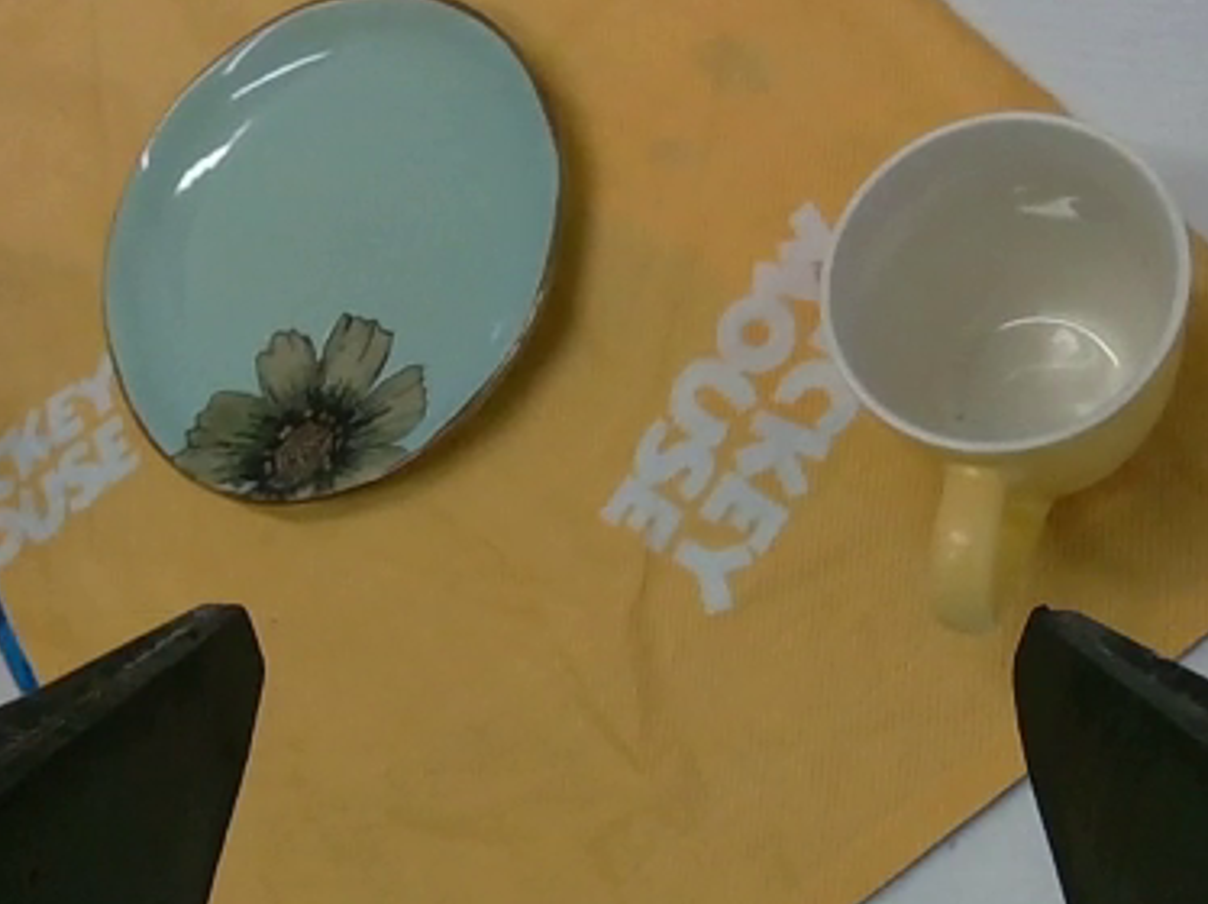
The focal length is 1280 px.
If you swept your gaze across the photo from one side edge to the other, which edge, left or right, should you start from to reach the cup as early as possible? right
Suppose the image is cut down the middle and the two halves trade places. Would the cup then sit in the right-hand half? no
